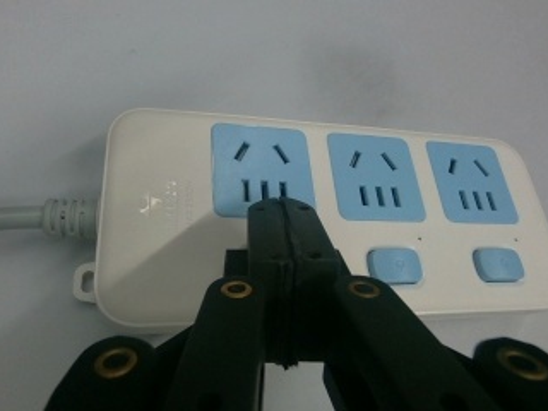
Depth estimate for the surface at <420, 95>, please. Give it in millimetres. 208 mm
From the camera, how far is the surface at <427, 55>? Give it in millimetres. 223 mm
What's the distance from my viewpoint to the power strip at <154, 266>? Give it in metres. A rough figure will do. 0.10 m
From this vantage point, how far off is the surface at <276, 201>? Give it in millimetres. 104 mm
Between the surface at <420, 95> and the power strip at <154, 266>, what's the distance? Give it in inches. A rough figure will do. 7 in
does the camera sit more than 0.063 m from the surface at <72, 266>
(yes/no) Yes
